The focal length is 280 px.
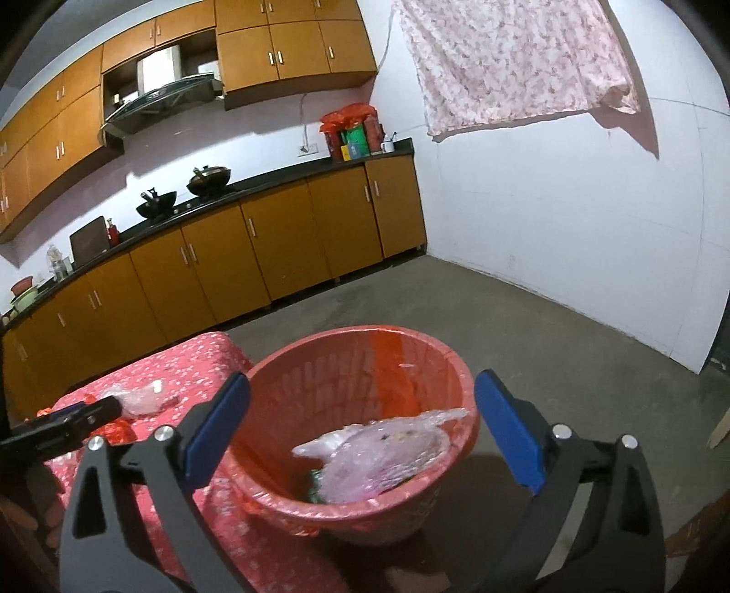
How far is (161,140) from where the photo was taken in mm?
1441

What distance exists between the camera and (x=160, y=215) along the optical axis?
4.624ft

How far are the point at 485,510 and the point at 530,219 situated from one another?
1160 millimetres

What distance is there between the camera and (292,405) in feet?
1.22

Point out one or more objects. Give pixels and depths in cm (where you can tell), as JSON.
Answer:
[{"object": "bubble wrap", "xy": [388, 452], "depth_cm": 20.9}, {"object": "basket", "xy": [365, 330], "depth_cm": 38.9}, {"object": "floral cloth", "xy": [511, 59]}]

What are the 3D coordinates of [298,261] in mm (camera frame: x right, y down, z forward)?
(-389, -220, 1658)

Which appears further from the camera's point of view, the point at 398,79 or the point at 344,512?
the point at 398,79

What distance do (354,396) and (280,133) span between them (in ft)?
6.80

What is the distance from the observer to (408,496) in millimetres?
164

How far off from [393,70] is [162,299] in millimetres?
2102

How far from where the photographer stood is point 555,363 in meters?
0.80

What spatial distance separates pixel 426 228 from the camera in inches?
75.24

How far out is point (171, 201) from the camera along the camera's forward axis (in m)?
1.42

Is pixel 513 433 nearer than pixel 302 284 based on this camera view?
Yes

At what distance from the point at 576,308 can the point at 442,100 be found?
126.8cm

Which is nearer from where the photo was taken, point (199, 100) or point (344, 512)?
point (344, 512)

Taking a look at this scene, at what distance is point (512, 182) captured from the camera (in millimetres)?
1099

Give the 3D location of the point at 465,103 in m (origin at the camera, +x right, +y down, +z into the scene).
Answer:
(0.516, -0.980, 1.098)
